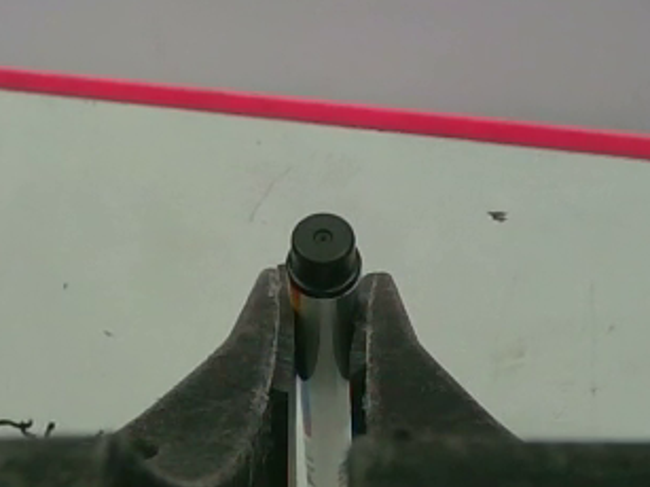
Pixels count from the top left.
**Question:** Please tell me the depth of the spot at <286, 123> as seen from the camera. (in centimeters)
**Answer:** 22.0 centimeters.

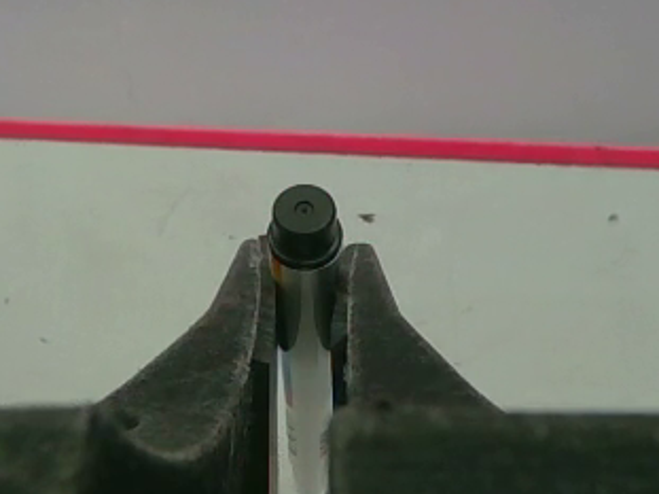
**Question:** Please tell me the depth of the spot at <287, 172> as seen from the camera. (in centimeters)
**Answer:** 25.1 centimeters.

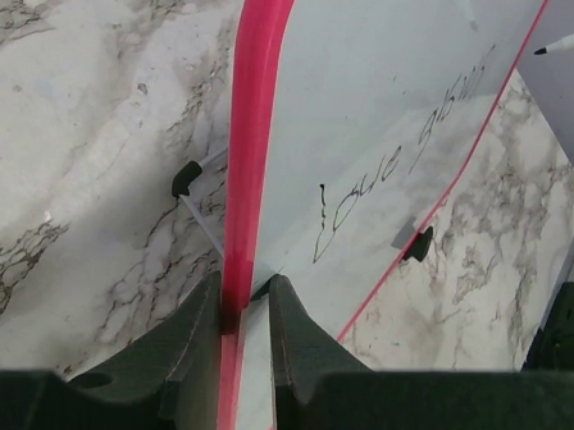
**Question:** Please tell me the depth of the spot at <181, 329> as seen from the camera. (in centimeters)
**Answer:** 9.9 centimeters.

